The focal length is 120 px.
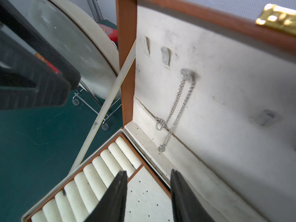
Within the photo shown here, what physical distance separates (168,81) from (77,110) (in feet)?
0.922

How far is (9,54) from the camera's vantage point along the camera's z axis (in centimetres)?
5.7

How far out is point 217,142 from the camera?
0.370 feet

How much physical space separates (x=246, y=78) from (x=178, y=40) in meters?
0.053

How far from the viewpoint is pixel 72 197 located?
0.571 feet

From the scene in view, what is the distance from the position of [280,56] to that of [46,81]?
124 mm

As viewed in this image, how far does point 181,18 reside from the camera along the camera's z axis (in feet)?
0.283

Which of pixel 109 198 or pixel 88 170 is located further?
pixel 88 170

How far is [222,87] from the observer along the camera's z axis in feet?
0.294

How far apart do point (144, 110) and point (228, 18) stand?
137 millimetres

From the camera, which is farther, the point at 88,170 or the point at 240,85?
the point at 88,170

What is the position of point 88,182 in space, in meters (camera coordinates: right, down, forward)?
(-0.088, 0.097, 0.183)

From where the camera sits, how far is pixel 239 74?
78 millimetres

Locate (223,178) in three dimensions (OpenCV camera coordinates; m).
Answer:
(0.075, 0.063, 0.128)

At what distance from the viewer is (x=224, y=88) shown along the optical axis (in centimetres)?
8.9

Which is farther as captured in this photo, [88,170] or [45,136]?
[45,136]

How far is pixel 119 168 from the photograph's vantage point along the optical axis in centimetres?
18.9
